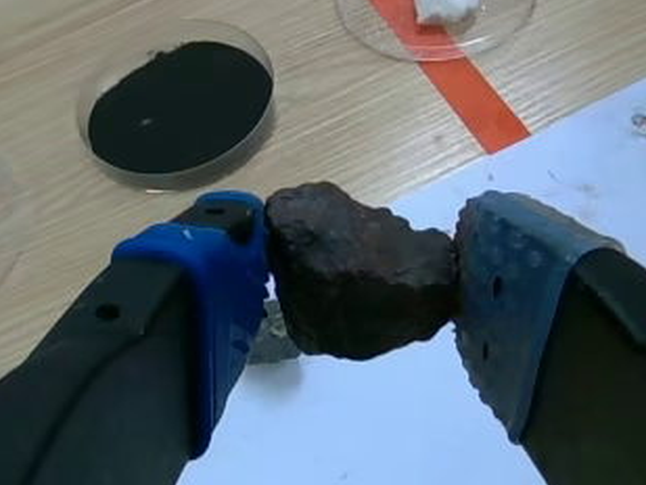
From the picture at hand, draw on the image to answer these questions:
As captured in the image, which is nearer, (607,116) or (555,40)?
(607,116)

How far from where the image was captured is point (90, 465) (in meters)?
0.090

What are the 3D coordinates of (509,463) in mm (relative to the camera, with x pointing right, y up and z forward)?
(60, -71, 269)

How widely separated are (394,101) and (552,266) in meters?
0.245

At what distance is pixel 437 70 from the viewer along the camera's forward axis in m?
0.360

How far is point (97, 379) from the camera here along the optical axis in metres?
0.092

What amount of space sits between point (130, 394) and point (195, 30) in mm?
318

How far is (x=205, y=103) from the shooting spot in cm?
36.3

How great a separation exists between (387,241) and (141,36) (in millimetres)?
286

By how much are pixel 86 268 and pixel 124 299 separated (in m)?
0.230

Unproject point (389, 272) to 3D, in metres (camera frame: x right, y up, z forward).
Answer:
(0.011, -0.005, 0.140)

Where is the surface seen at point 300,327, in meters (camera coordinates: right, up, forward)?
(-0.004, -0.015, 0.146)

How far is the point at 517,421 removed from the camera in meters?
0.131

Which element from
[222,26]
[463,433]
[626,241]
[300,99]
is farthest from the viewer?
[222,26]

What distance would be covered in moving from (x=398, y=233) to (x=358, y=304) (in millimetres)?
17

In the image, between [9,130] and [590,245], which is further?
[9,130]

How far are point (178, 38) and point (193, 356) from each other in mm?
294

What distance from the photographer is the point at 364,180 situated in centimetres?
33.4

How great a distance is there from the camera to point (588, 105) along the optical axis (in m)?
0.341

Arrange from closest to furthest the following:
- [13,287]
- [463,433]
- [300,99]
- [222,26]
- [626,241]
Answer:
1. [463,433]
2. [626,241]
3. [13,287]
4. [300,99]
5. [222,26]

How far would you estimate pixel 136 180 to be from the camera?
346mm

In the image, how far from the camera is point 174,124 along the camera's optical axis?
359 millimetres

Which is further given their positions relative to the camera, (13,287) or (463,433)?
(13,287)
